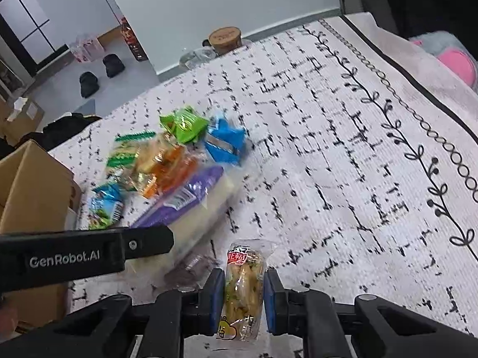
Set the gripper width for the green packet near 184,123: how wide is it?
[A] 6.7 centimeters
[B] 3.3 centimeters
[B] 3.3 centimeters

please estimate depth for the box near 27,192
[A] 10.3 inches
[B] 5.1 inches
[A] 10.3 inches

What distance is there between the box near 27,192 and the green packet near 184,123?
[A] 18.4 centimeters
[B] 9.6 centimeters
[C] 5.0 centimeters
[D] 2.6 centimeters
[A] 18.4 centimeters

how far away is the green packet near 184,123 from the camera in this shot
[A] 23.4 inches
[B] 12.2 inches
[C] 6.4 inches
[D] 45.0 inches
[B] 12.2 inches

